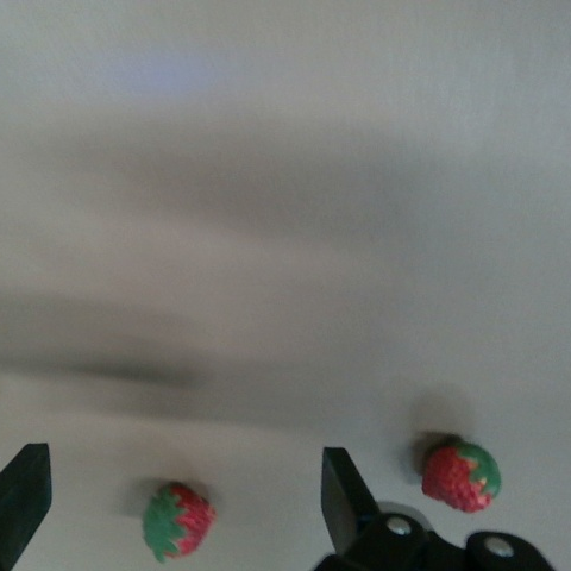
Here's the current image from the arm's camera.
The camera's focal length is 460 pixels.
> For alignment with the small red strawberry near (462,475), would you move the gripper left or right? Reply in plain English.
To center on the small red strawberry near (462,475), the arm must translate right.
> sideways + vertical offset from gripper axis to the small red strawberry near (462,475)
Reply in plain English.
To line the gripper up with the small red strawberry near (462,475) in its own frame, it should move 126 millimetres right and 36 millimetres down.
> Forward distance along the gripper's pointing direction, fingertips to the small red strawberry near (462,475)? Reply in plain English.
Projected onto the approach axis, the distance from the fingertips to the small red strawberry near (462,475) comes to 49 millimetres.
